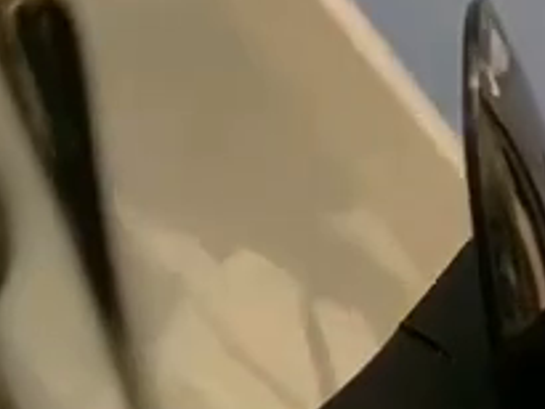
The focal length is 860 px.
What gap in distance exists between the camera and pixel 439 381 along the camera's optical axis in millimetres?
67

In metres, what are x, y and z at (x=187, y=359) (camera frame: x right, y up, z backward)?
(-0.017, -0.034, -0.205)

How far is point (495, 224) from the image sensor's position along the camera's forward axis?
0.249 feet

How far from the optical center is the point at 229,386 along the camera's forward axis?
207 millimetres

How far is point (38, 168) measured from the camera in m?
0.194

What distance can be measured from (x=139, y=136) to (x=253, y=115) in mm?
24

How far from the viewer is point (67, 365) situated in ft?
0.662

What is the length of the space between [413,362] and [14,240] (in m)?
0.140

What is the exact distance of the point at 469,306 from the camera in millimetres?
79

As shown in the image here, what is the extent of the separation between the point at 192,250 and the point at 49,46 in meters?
0.052

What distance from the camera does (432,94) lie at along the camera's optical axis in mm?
205

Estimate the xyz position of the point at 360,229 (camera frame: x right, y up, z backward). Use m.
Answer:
(0.021, -0.006, -0.204)

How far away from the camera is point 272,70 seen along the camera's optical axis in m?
0.196

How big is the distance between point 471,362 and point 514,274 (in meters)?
0.010
